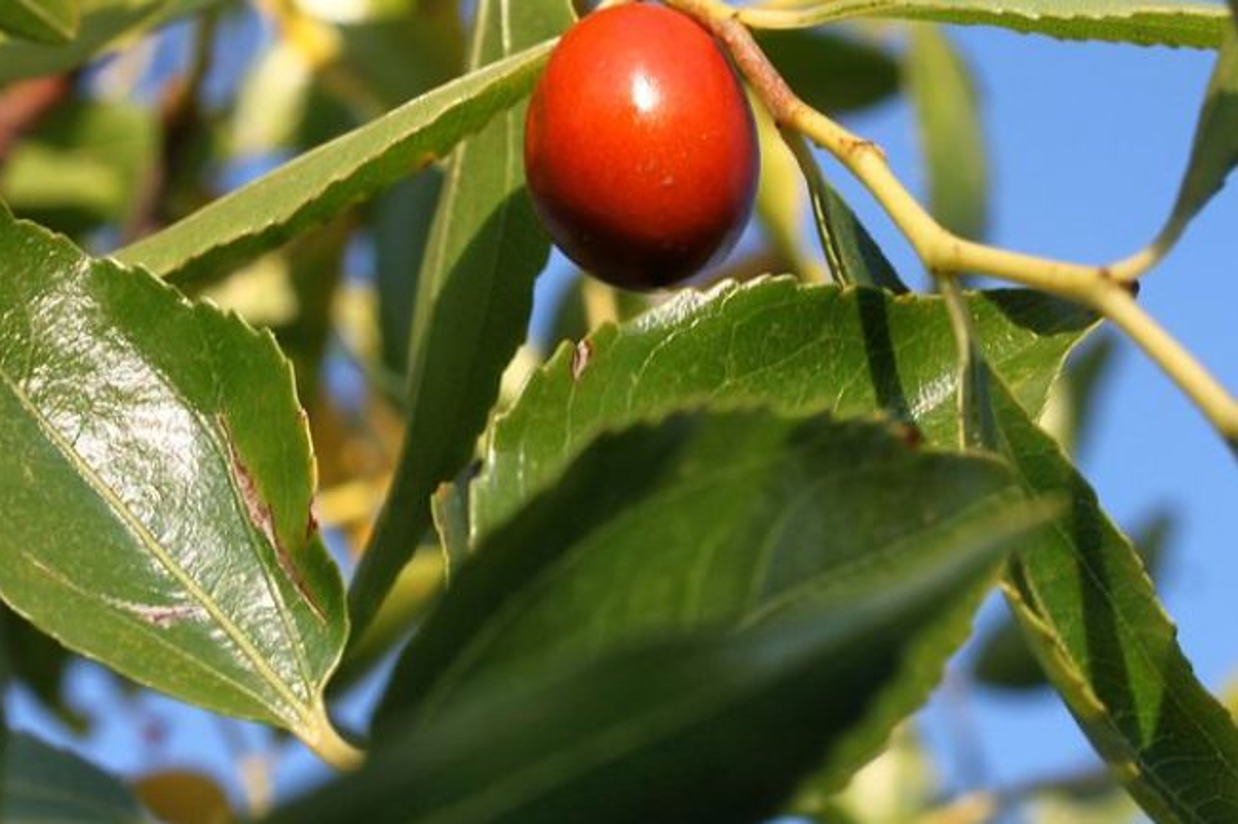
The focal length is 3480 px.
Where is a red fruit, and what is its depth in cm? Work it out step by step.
Pixel: (639, 147)
Edge pixels: (626, 4), (653, 287)
Apparent span = sqrt((653 - 626)^2 + (287 - 4)^2) = 284 px
Actual span ≈ 2.2 cm
Depth = focal length * actual span / apparent span = 3480 * 2.2 / 284 = 27.0 cm
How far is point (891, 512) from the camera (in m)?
0.22
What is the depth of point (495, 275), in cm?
30.1
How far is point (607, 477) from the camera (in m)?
0.22
